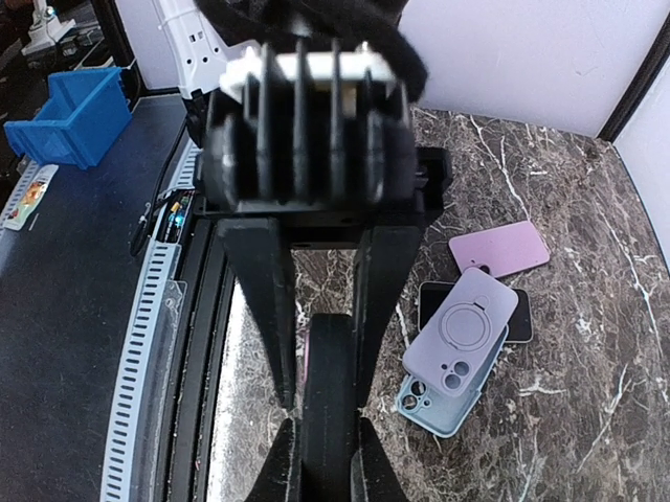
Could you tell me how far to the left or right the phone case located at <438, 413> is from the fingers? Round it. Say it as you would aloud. twelve centimetres right
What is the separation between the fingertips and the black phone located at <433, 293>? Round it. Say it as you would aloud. thirty-four centimetres
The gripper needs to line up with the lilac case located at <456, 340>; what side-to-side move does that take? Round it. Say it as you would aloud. fourteen centimetres right
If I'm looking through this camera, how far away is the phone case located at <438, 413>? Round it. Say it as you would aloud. thirty-four centimetres
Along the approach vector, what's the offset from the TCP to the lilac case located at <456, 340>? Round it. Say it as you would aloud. twenty-two centimetres
